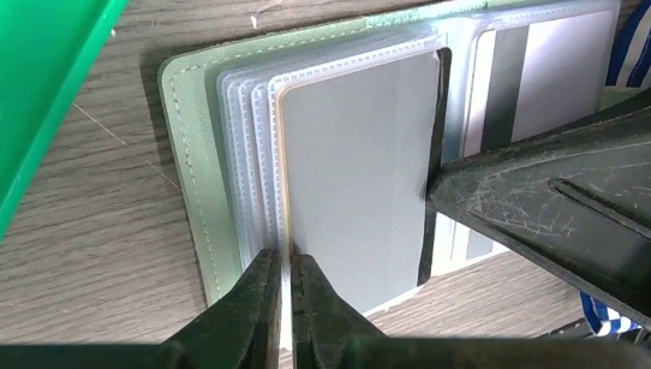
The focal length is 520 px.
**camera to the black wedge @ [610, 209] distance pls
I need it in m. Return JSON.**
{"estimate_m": 0.157}

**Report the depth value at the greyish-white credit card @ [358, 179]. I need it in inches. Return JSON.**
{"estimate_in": 6.0}

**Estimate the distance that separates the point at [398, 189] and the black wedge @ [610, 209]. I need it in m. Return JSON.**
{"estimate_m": 0.062}

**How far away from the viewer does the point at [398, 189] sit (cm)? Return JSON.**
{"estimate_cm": 16.3}

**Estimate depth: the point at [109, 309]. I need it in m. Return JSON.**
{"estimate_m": 0.145}

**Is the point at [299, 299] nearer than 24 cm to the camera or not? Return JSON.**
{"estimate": true}

